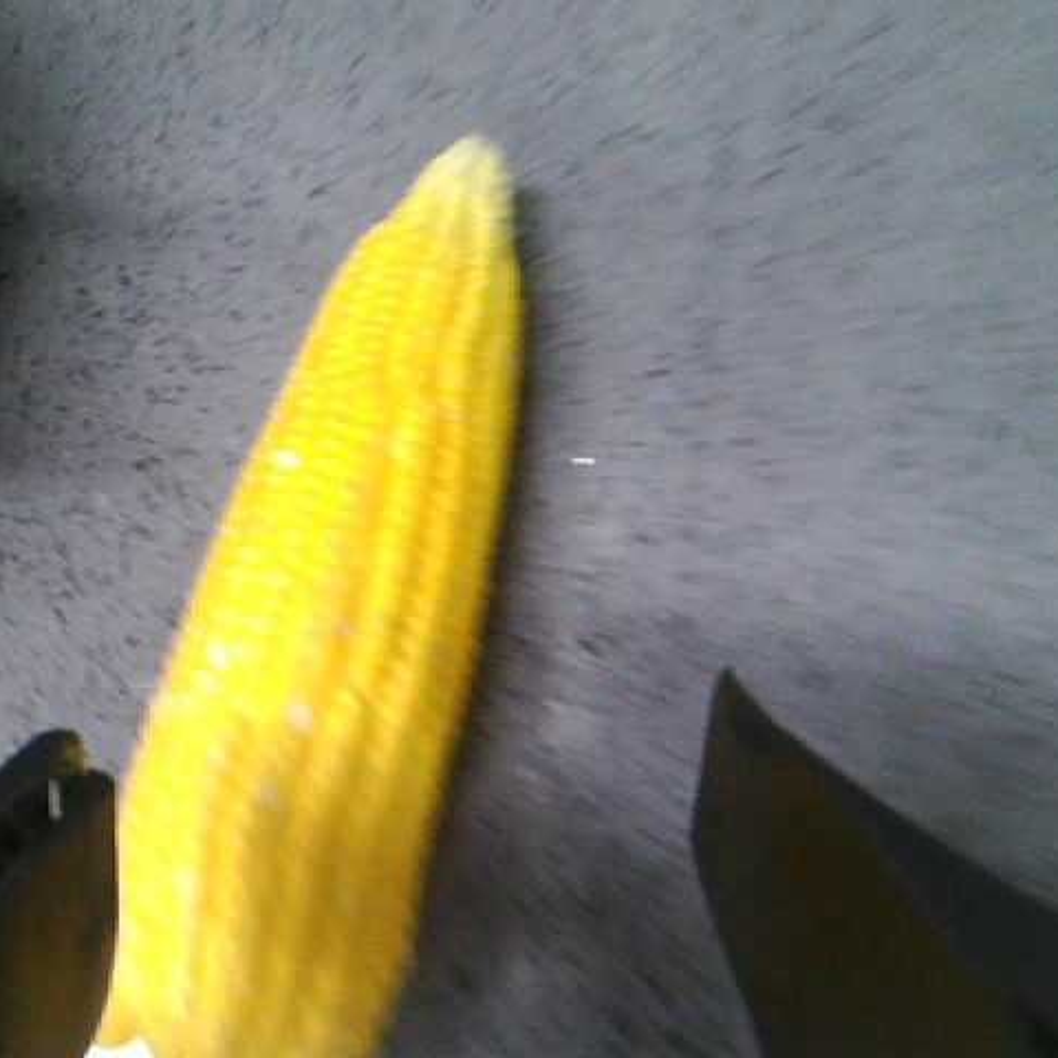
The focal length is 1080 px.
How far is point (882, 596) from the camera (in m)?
0.206
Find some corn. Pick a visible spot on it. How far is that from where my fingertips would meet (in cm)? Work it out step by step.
Where the fingertips would meet: at (404, 801), depth ≈ 11.7 cm
Corn: at (283, 792), depth ≈ 16.8 cm
Ahead = object depth − fingertip depth = 16.8 − 11.7 = 5.1 cm
Right of the fingertips ≈ -1.7 cm
Down from the fingertips ≈ 1.3 cm
Total distance = √(ahead² + right² + down²) = √(5.1² + (-1.7)² + 1.3²) = 5.5 cm
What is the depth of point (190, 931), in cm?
16.1
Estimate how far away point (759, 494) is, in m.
0.218
